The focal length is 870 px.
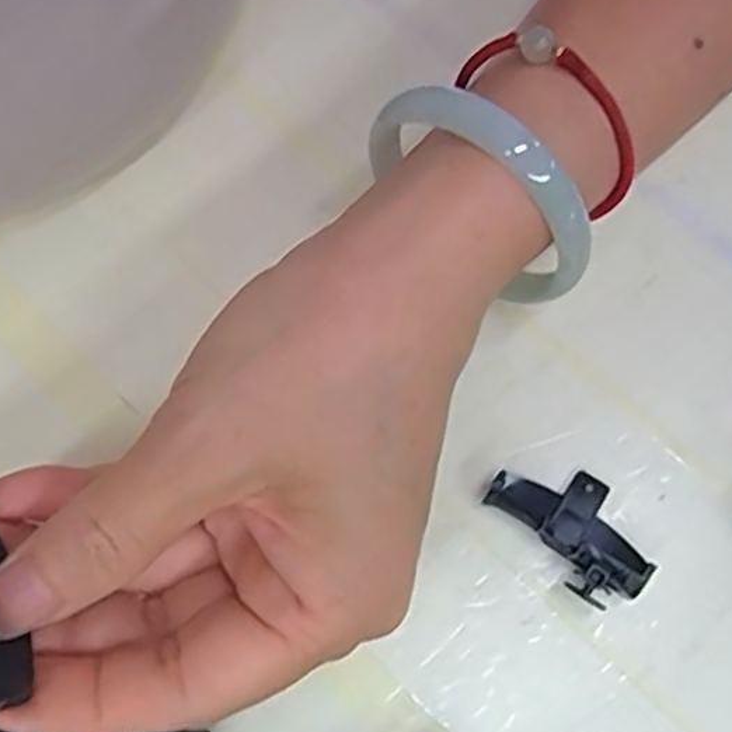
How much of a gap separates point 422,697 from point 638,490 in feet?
0.244

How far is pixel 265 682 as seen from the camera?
168 millimetres

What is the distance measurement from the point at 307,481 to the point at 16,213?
0.137 metres

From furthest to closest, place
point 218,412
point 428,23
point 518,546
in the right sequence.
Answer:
point 428,23 > point 518,546 > point 218,412

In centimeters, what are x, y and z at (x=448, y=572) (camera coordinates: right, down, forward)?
(2.0, 5.1, 21.5)

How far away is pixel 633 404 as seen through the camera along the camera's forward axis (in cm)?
23.1

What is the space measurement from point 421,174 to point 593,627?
0.376 ft

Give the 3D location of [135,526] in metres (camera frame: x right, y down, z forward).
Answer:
(-0.044, 0.030, 0.163)

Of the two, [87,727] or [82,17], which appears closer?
[87,727]

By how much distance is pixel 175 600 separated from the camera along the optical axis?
0.188 m

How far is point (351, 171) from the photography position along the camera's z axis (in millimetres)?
253

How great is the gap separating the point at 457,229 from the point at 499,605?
0.094 m

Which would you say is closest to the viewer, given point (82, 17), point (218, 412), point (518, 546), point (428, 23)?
point (218, 412)

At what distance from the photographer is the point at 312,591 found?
16.6cm

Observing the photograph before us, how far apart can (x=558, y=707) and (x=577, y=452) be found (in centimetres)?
6.1

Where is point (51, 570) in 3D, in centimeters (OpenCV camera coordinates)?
(-6.1, 3.9, 16.6)

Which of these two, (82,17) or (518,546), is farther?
(518,546)

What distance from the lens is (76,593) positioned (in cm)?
16.7

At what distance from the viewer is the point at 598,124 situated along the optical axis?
0.196 m

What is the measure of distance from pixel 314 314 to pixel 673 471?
11.1 cm

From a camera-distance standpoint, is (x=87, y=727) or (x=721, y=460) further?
(x=721, y=460)

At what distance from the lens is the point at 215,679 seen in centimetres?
16.8

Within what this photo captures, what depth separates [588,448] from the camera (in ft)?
0.742
